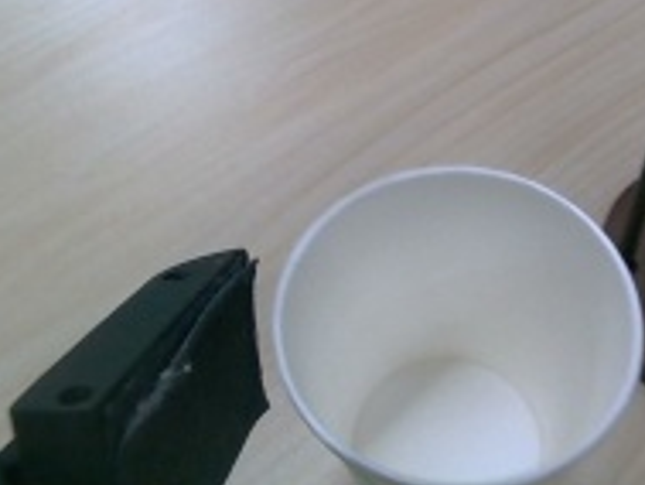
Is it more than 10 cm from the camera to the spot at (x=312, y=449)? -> Yes
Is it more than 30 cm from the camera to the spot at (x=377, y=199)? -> No
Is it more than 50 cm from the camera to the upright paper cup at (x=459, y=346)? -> No
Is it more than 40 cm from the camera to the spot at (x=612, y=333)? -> No
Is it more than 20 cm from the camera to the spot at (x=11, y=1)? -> Yes
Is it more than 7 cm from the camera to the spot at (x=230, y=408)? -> Yes
